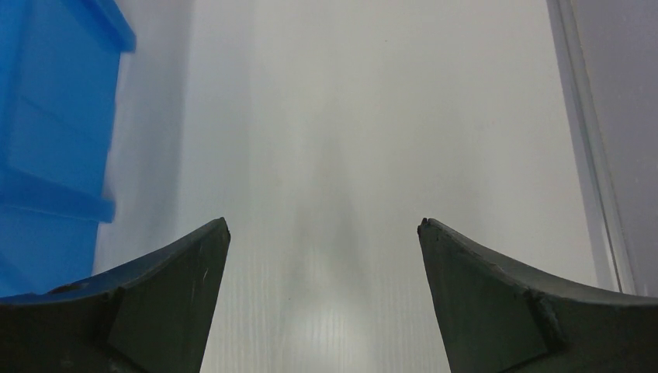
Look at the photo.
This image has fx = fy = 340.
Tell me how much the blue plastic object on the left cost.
Can't tell from the photo.
What's the distance to the spot located at 590,156 from the camera position? No need to be exact. Reply in plain English.
The distance from the camera to the spot located at 590,156 is 32 centimeters.
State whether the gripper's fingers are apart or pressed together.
The gripper's fingers are apart.
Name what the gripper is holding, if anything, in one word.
Nothing
